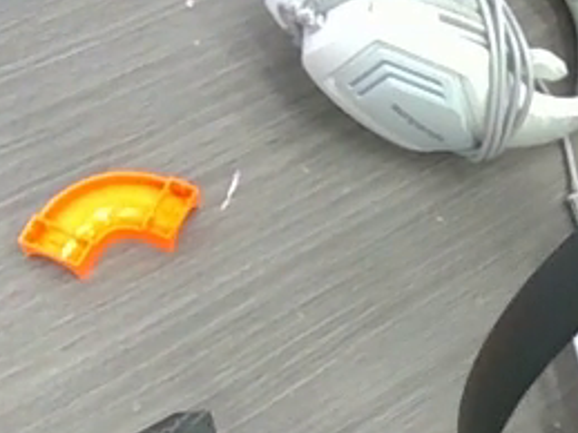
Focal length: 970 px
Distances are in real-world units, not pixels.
What distance separates pixel (152, 391) from pixel (112, 16)?
22.3cm

What depth does the camera see pixel (302, 108) at?
56.5cm

Depth order question: does pixel (112, 16) come after pixel (304, 391) going away from the camera? (Y/N)
Y

Let me check the distance from pixel (302, 108) to pixel (369, 123).
5.7cm

Compute the depth of pixel (458, 74) in camera coordinates.
47.6cm

Give me the range from the camera to pixel (369, 123).
52.1cm

I'd like to know the distance between pixel (458, 74) and pixel (304, 391).
17.6cm

